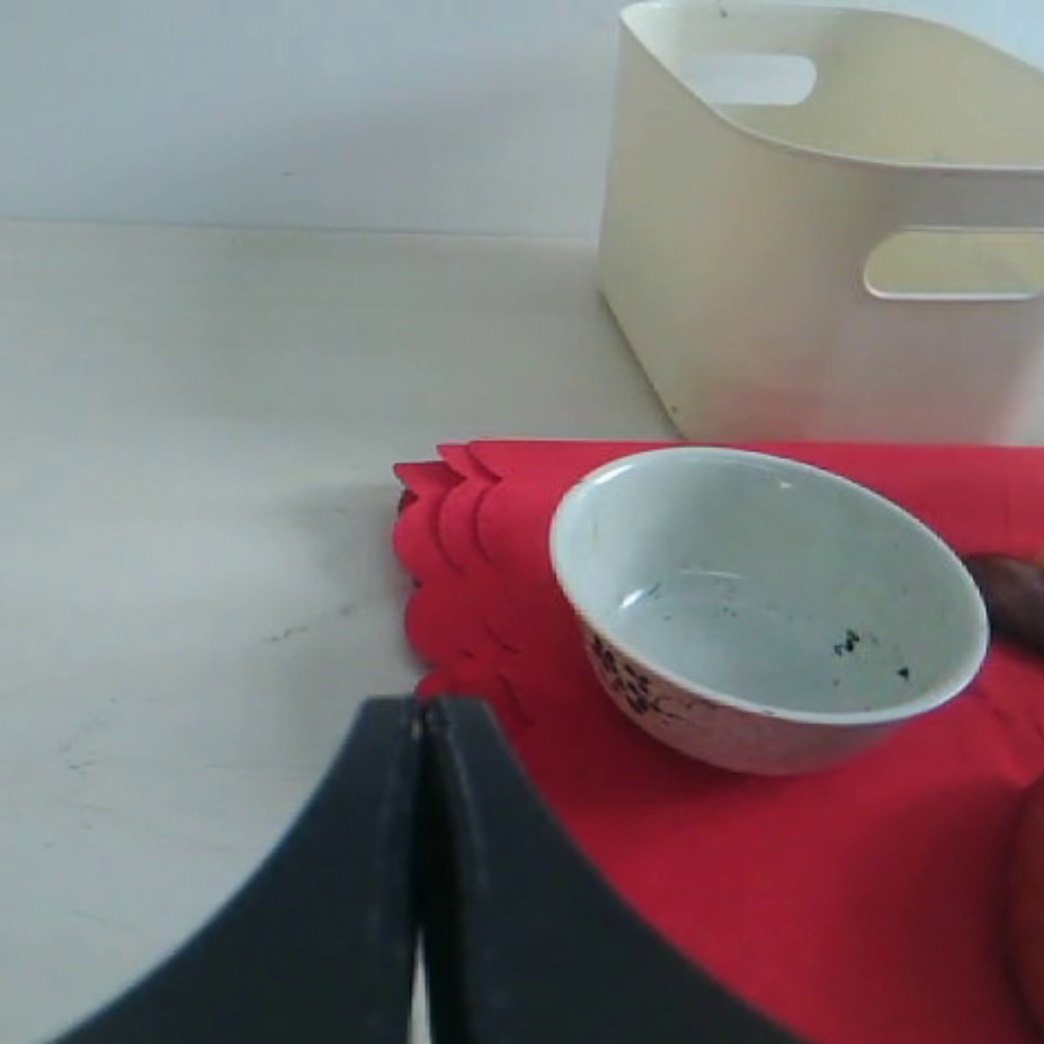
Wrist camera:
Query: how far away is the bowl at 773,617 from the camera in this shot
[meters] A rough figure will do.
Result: 0.37 m.
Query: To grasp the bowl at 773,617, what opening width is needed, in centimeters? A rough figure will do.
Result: 11 cm.
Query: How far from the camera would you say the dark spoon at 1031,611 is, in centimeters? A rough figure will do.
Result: 37 cm.
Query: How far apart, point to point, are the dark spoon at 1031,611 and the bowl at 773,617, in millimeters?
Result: 89 mm.
